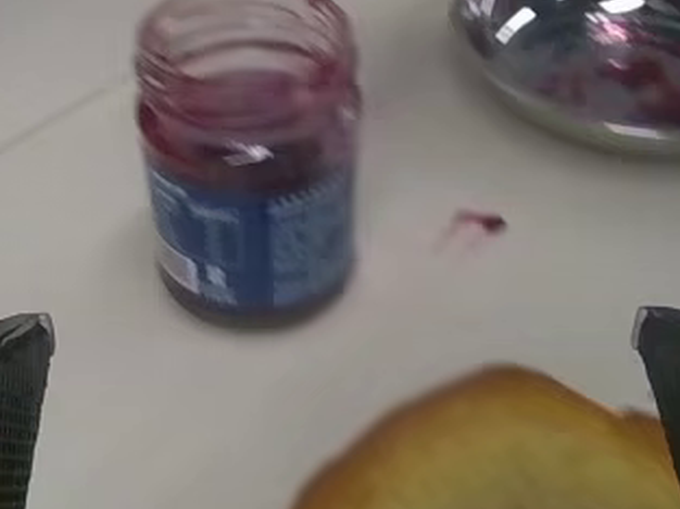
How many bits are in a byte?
Eight bits.
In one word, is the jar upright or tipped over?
Upright
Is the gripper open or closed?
It's open.
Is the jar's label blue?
Yes, it's blue.
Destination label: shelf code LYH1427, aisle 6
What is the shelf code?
The shelf code is LYH1427.
delta depth the jam drop @ (474, 222) vs pixel (635, 507), in inches? Number only.
3.8
